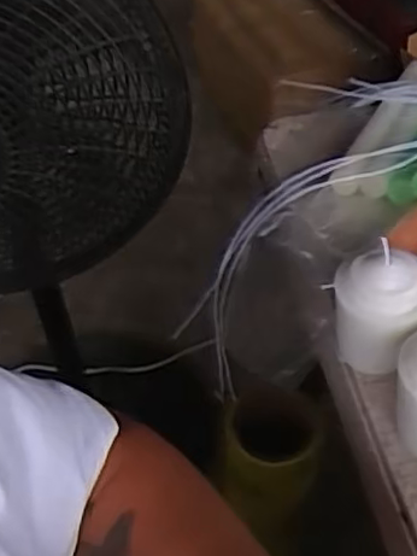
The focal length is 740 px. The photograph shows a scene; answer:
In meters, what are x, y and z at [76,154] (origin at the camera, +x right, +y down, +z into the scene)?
(-0.124, -0.116, 0.705)

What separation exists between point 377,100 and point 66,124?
0.28 meters

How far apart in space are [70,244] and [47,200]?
85 millimetres

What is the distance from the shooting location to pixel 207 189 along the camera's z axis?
5.491 ft

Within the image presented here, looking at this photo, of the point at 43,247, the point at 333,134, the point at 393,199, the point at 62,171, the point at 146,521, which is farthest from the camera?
the point at 43,247

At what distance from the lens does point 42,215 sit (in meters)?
0.76

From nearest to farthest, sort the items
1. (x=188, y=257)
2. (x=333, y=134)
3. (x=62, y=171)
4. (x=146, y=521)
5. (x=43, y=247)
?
1. (x=146, y=521)
2. (x=333, y=134)
3. (x=62, y=171)
4. (x=43, y=247)
5. (x=188, y=257)

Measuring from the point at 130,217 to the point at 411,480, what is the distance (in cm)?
49.3

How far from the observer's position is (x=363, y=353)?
1.462 ft

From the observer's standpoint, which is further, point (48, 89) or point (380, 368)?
point (48, 89)

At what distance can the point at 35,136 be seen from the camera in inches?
26.76

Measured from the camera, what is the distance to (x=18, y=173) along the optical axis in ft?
2.31

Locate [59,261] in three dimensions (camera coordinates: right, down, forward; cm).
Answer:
(-16.4, -1.9, 83.4)

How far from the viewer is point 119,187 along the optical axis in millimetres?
781

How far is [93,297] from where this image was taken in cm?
153.7

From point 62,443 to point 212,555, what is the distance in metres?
0.08

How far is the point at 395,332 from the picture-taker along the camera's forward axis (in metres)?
0.42

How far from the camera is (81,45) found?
2.105 ft

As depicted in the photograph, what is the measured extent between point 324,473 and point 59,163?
15.73 inches

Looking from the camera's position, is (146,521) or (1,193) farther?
(1,193)

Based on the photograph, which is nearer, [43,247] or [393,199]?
[393,199]

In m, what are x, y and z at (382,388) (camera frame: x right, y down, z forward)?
(0.107, 0.068, 0.450)

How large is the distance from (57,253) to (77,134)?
0.18 meters
